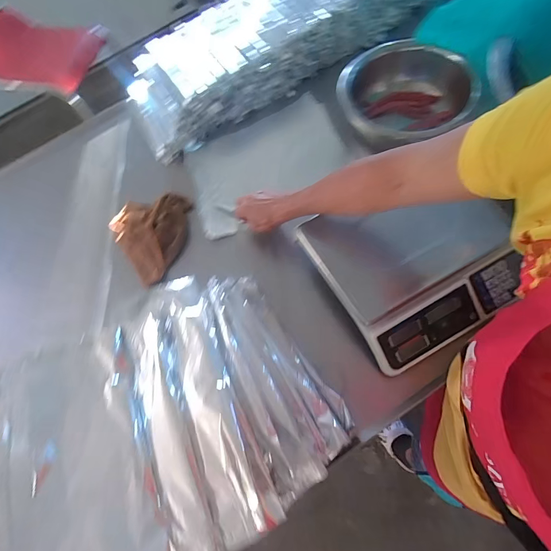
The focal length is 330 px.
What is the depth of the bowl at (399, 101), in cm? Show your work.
Edge pixels: (336, 94), (480, 94)
Actual size: about 35.3 cm
Size in the image = 480 - 336 = 144 px
Distance from the camera = focal length * actual size / size in the image = 330 * 35.3 / 144 = 80.9 cm
